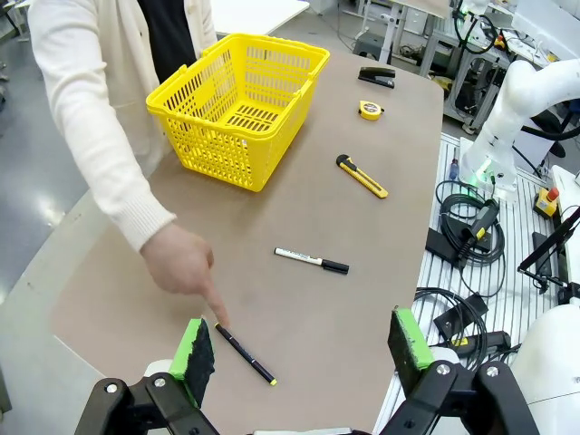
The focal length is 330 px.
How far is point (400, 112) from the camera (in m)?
0.875
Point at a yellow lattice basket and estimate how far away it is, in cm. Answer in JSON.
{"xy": [232, 111], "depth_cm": 80.1}
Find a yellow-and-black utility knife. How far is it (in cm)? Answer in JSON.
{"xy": [343, 160], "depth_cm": 72.3}
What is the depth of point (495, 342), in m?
0.609
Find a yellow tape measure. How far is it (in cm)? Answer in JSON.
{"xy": [369, 111], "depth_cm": 83.4}
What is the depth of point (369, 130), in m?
0.809
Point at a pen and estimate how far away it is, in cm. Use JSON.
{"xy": [220, 328], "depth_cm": 49.7}
